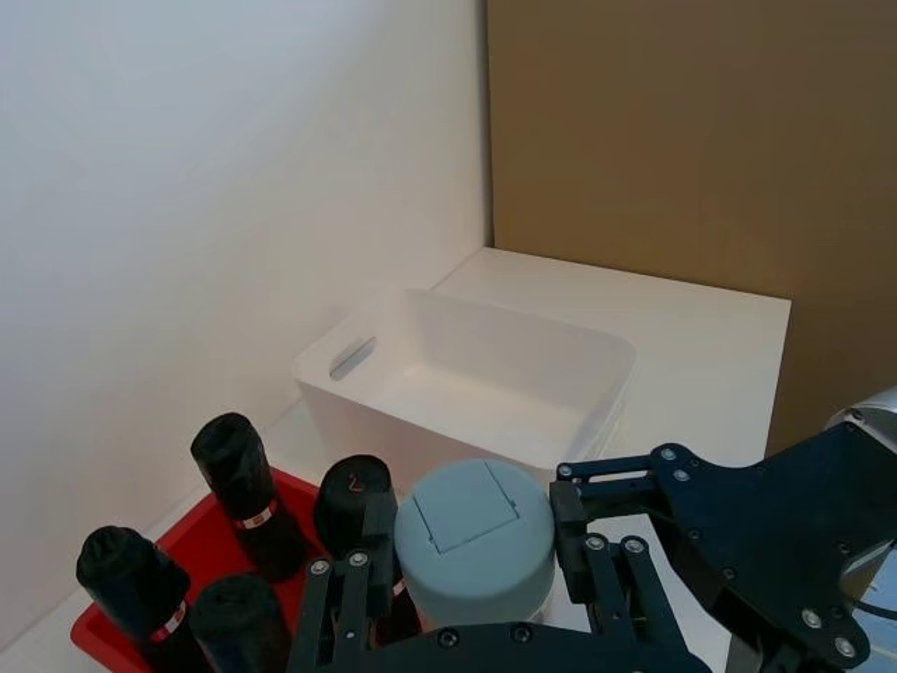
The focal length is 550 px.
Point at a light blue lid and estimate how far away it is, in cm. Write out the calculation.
Location: (474, 525)
Opposite edges: (395, 542), (552, 542)
Apparent span = 552 - 395 = 157 px
Actual span: about 4.8 cm
Depth = focal length * actual span / apparent span = 550 * 4.8 / 157 = 16.8 cm
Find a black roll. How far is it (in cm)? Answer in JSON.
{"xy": [238, 624], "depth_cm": 27.0}
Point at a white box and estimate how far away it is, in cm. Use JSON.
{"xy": [428, 379], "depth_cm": 68.1}
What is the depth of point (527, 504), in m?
0.172
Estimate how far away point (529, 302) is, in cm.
83.0
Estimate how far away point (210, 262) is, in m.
0.527
